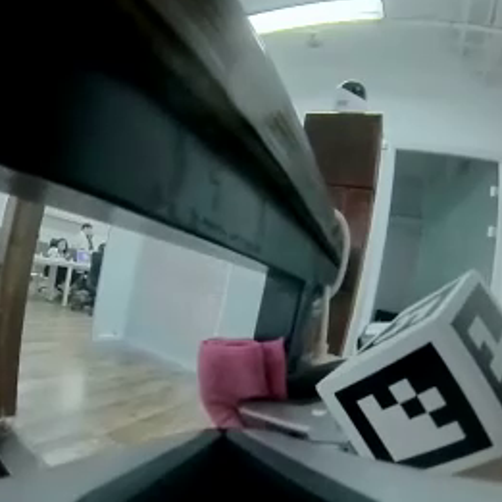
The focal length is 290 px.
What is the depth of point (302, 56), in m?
2.162
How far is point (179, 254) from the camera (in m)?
2.752
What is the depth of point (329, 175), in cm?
40.3
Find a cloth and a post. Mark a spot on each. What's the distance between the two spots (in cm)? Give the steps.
Cloth: pixel (237, 372), depth ≈ 20.0 cm
Post: pixel (20, 227), depth ≈ 103.2 cm
Gap in the image plane ≈ 89.5 cm
Depth gap = 103.2 − 20.0 = 83.2 cm
Total distance = √(gap in the image plane² + depth gap²) = √(89.5² + 83.2²) = 122.2 cm
